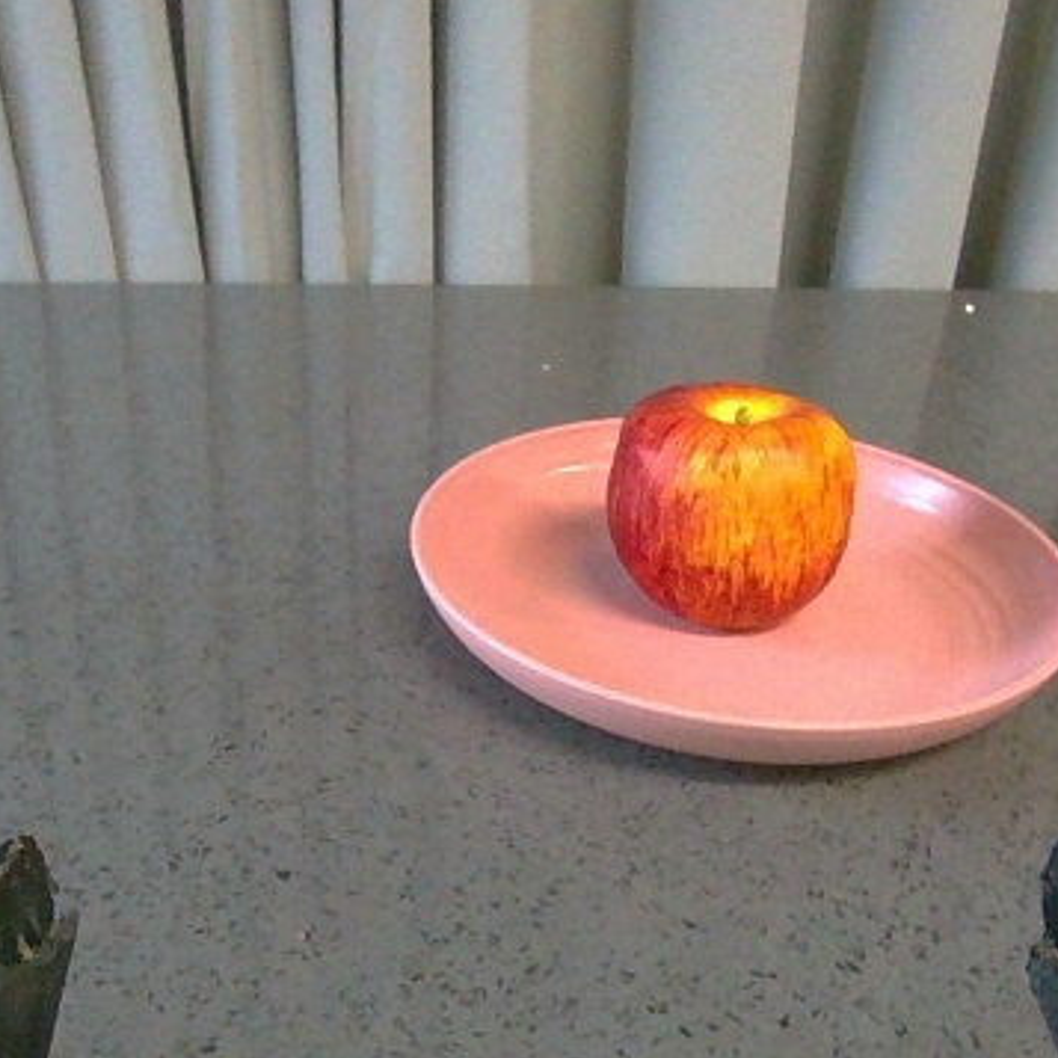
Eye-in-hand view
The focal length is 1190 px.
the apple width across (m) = 0.07
